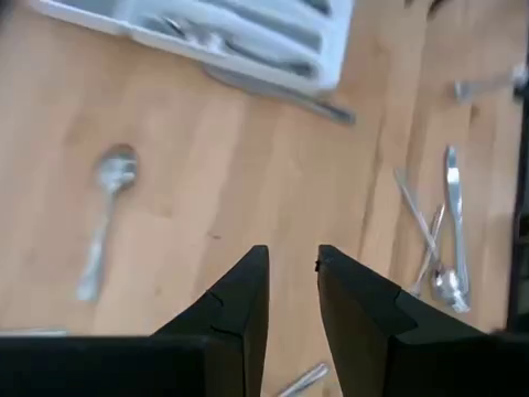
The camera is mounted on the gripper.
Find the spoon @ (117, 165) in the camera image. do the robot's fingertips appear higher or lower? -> Lower
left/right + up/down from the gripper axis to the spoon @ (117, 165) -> Left 0.176 m, then down 0.044 m
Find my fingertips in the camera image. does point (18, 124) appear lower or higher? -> Higher
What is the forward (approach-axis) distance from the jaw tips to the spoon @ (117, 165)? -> Approximately 0.296 m
